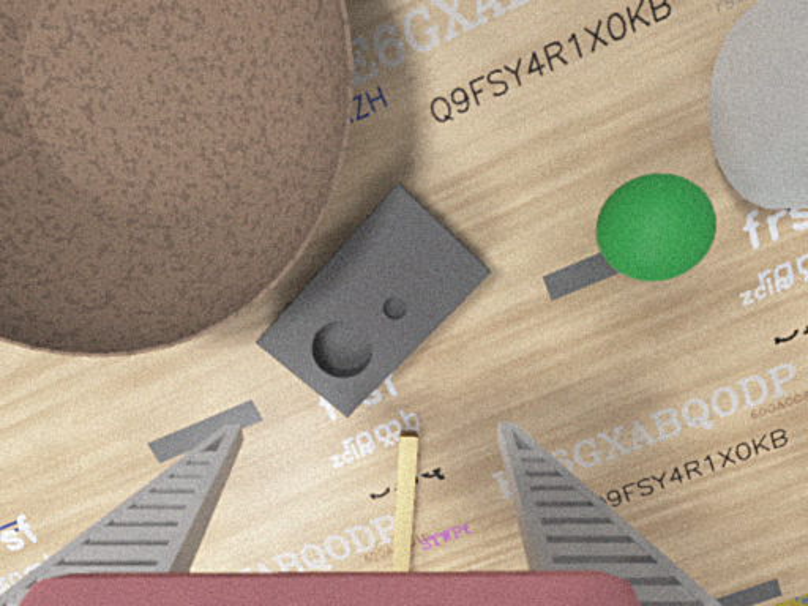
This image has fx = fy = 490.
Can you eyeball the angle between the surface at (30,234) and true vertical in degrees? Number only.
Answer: 48
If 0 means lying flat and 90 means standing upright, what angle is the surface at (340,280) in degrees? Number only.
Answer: 0
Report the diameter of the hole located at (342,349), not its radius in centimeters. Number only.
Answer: 2.4
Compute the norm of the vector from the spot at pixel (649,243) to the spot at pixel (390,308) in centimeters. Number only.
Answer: 9.6
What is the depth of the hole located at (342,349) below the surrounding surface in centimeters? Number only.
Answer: 0.9
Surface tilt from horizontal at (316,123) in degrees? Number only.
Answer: 47
